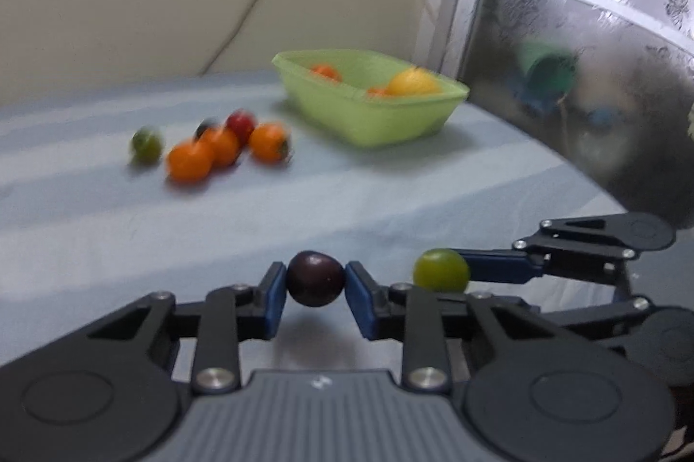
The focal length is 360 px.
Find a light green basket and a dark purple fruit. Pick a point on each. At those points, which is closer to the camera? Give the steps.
Light green basket: at (360, 115), depth: about 29.9 cm
Dark purple fruit: at (315, 278), depth: about 13.9 cm
Compare the depths: 13.9 < 29.9
Closer: dark purple fruit
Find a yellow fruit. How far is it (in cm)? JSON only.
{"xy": [413, 82], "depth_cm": 35.2}
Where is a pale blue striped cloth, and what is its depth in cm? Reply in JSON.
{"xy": [70, 231], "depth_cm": 18.1}
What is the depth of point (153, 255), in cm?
18.2
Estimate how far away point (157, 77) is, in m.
0.455
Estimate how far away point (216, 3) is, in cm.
44.1
